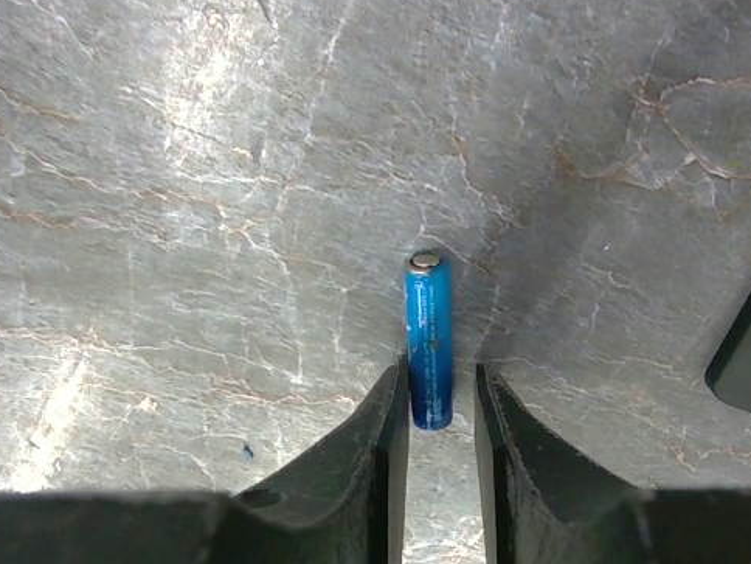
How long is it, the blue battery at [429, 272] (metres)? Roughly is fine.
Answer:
0.04
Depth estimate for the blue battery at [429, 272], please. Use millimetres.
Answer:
133
